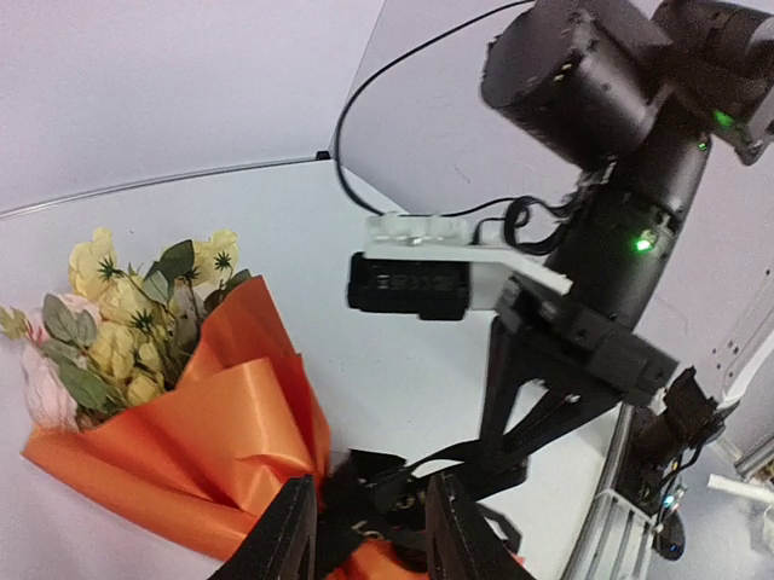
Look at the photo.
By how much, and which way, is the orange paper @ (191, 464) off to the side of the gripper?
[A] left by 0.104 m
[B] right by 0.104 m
A
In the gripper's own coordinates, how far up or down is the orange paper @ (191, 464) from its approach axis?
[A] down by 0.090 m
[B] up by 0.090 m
A
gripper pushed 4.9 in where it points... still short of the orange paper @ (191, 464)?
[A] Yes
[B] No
B
